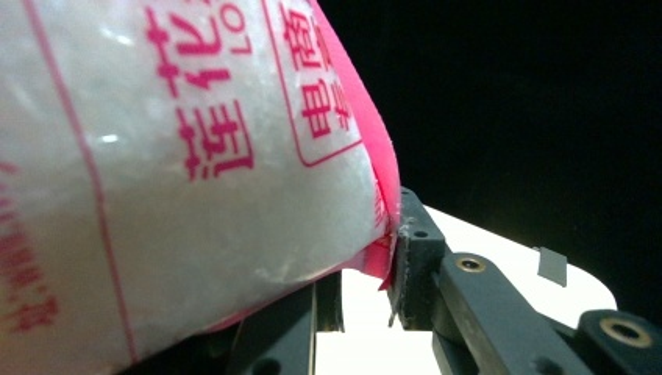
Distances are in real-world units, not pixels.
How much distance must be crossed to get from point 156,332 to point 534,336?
0.192ft

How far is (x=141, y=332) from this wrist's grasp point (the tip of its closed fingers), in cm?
7.6

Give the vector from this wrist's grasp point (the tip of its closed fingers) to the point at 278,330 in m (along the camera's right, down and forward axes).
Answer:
(-0.018, 0.016, -0.058)

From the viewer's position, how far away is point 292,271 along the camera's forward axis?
0.063 meters

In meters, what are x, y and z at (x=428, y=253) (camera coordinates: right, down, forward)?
(0.022, 0.015, 0.078)

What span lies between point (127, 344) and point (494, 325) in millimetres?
57

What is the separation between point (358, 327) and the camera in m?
0.184

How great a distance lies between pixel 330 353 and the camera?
0.168 metres

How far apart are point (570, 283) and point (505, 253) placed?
4.5 cm

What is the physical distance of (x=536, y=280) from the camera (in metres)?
0.232

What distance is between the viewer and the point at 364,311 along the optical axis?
0.193 m

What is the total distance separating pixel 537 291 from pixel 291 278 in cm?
22.2

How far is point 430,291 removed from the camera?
0.260 feet

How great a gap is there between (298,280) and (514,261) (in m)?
0.231

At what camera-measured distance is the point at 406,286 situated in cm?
7.9

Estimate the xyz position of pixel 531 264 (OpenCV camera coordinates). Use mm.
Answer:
(146, 56, 245)

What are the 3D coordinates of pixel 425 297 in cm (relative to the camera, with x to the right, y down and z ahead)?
(2.2, 2.6, 8.0)

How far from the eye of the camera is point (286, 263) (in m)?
0.062

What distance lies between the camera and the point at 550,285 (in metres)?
0.230

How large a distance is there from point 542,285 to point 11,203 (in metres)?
0.270
